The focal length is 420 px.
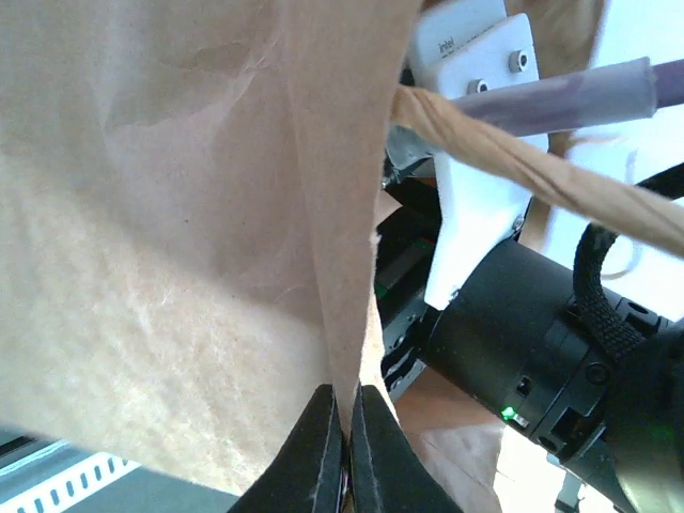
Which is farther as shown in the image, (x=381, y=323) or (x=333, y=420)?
(x=381, y=323)

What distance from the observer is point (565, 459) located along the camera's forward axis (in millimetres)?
121

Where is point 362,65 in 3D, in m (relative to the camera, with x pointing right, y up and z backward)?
(0.005, 0.044, -0.095)

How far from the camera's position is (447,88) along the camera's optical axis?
0.098 metres

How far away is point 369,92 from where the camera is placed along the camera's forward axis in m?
0.095

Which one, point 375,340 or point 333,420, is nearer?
point 333,420

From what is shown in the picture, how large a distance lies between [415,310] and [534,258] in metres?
0.045

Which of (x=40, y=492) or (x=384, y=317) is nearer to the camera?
(x=384, y=317)

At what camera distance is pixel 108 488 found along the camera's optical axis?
38.2 centimetres

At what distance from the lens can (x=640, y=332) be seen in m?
0.120

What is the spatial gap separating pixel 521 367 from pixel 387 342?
41 mm

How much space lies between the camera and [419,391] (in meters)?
0.208

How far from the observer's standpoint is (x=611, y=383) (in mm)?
114

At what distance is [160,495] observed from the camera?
429 mm

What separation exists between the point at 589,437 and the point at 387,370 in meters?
0.061

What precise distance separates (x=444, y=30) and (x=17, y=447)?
397 mm

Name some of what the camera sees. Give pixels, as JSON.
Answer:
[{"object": "bag", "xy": [159, 214]}]

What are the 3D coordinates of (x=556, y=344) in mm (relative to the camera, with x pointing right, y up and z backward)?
(63, -25, -122)
